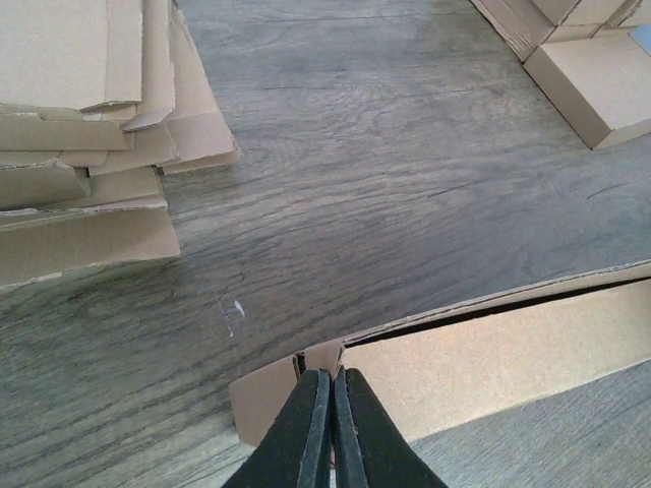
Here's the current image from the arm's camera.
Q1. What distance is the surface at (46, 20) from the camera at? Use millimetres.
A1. Around 290 mm.

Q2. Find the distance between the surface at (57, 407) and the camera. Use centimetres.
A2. It's 20.5 cm away.

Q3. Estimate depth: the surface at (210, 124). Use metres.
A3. About 0.297 m.

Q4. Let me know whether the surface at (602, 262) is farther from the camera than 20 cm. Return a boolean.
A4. True

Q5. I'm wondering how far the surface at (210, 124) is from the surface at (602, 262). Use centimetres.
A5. Just about 37.1 cm.

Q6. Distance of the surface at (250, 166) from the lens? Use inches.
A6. Its depth is about 12.1 in.

